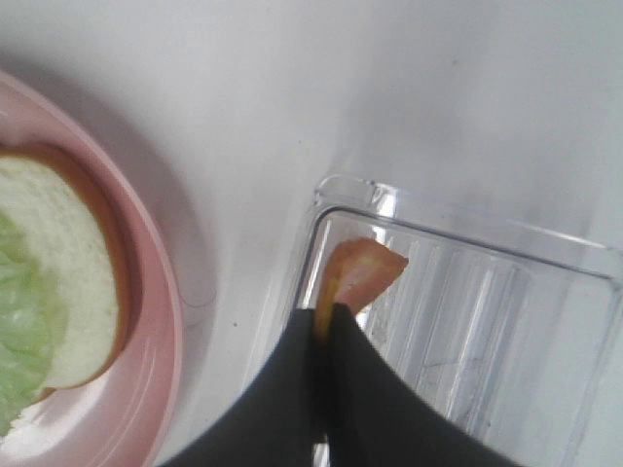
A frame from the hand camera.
Prompt: What's the camera's distance to the spot at (332, 62)?
Response: 212 mm.

Prompt: Work out how far the spot at (619, 48) is from the camera's viewpoint.
Response: 233 mm.

Prompt: Any idea how far the spot at (356, 450) is from the spot at (144, 248)?
Response: 153 mm.

Prompt: is the spot at (228, 189) closer than 120 mm to the camera
Answer yes or no.
Response: No.

Prompt: Is it the spot at (524, 161) or the spot at (144, 248) that's closer to the camera?
Response: The spot at (144, 248).

Prompt: Which one is closer to the lens, the spot at (356, 450) or the spot at (91, 426), in this image?
Response: The spot at (356, 450).

